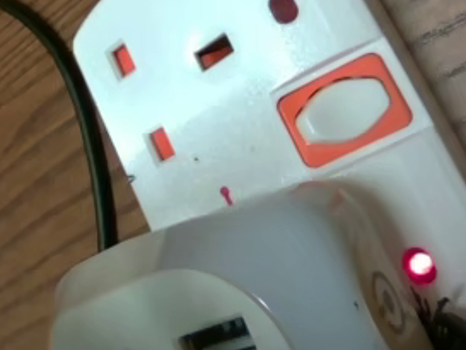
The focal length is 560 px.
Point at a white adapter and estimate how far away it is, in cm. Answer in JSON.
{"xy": [258, 287], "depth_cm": 8.1}
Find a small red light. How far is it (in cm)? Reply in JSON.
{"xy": [419, 262], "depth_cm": 10.0}
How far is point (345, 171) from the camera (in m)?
0.105
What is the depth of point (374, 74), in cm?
10.5
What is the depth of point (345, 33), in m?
0.106
